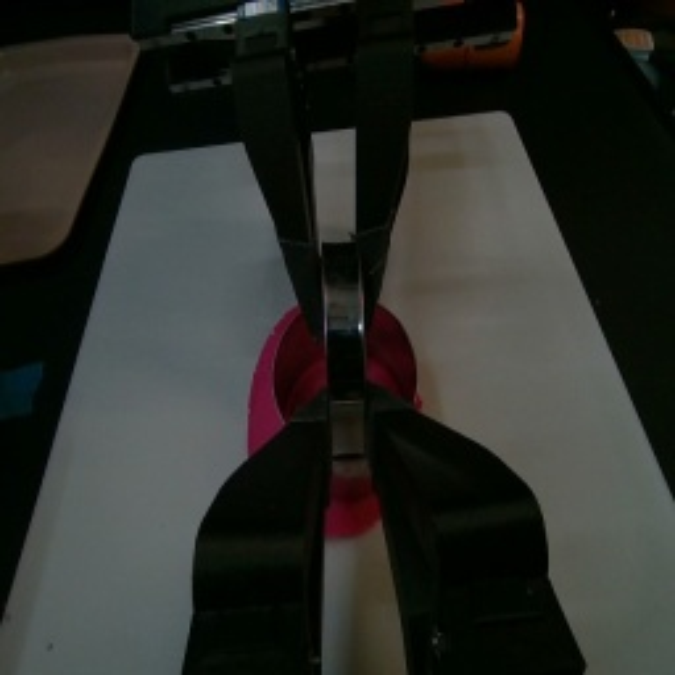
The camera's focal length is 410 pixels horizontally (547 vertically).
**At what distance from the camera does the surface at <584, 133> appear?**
26.4 cm

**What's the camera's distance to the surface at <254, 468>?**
9.1 cm

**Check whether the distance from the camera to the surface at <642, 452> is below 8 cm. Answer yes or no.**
no

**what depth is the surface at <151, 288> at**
23.1 cm

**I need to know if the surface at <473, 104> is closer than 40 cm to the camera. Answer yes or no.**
yes

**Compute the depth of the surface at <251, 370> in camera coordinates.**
20.3 cm

